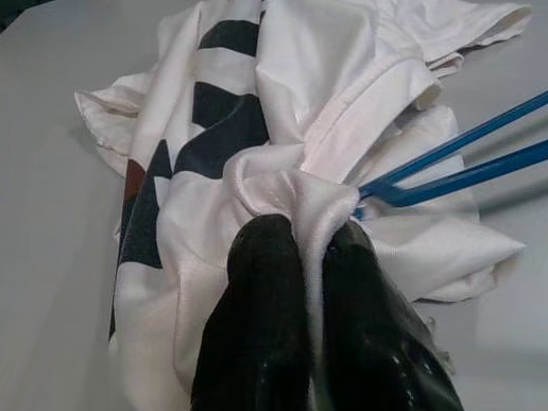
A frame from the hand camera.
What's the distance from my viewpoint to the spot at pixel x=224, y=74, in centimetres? 19.2
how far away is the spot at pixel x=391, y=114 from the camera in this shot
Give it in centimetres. 16.3
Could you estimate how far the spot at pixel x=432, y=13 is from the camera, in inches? 10.8
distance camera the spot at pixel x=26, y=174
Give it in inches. 10.5
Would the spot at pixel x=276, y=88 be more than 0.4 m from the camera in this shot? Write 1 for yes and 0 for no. 0
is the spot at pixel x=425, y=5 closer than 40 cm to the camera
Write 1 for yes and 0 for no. 1
